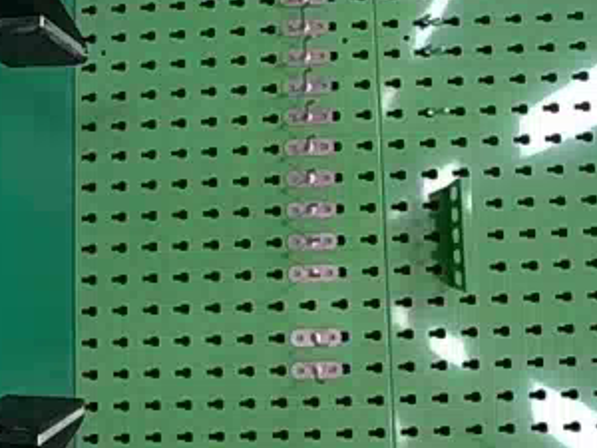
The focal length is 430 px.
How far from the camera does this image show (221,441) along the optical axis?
26.16 inches

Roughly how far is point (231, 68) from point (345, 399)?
567mm

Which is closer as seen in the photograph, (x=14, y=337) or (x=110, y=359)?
(x=14, y=337)

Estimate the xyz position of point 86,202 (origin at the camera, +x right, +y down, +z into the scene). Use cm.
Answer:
(-34.5, -3.6, 69.8)

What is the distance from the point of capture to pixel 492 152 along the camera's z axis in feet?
2.240

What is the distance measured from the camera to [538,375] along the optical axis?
656 mm

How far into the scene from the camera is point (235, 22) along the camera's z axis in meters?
0.711

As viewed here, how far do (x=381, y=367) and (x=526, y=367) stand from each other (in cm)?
22.3

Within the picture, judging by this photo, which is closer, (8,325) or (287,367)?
(8,325)

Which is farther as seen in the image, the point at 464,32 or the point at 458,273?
the point at 464,32

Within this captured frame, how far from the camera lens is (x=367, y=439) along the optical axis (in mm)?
657

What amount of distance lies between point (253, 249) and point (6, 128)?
373 millimetres

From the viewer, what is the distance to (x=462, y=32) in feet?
2.289

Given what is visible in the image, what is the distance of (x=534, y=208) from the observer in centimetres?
67.4

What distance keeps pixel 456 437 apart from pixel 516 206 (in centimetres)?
37.1

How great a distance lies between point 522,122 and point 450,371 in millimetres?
410

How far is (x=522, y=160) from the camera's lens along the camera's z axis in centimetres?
68.0

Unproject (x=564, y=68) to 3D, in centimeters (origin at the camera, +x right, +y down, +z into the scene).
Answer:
(42.7, -25.0, 68.9)

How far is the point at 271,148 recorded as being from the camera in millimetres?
707

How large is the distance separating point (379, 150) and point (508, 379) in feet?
1.344

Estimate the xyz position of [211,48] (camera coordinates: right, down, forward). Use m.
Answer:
(-0.142, -0.288, 0.709)
